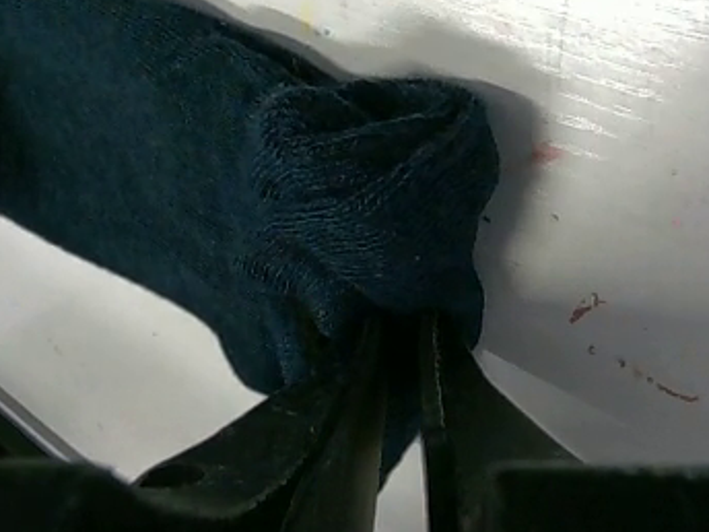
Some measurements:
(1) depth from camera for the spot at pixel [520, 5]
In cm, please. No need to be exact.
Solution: 11
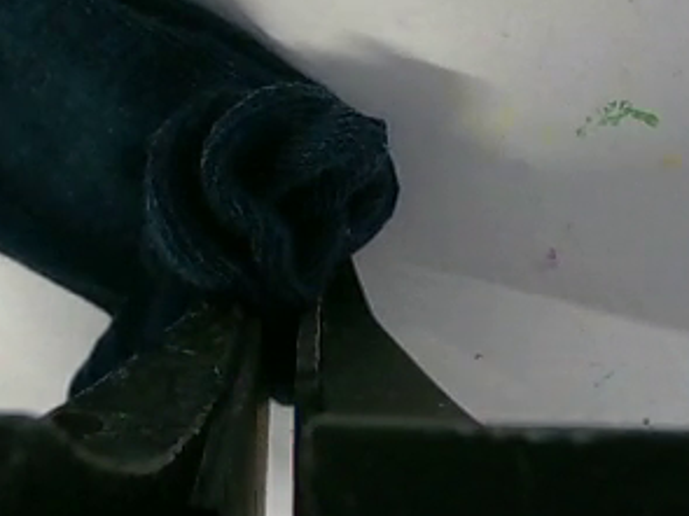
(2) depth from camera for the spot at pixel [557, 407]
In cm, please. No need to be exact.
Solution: 17
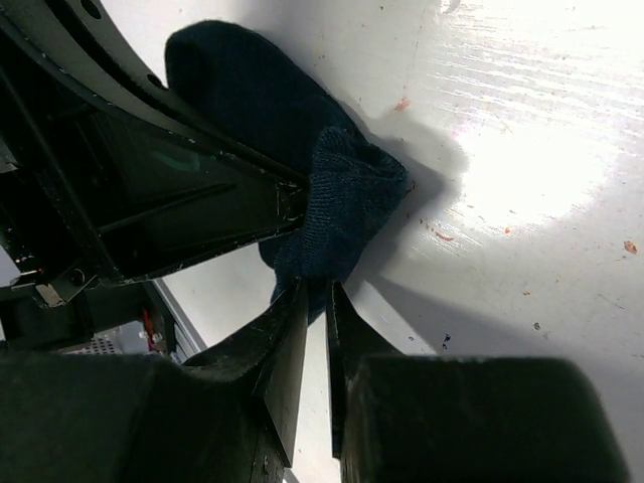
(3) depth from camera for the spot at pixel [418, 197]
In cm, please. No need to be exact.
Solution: 13
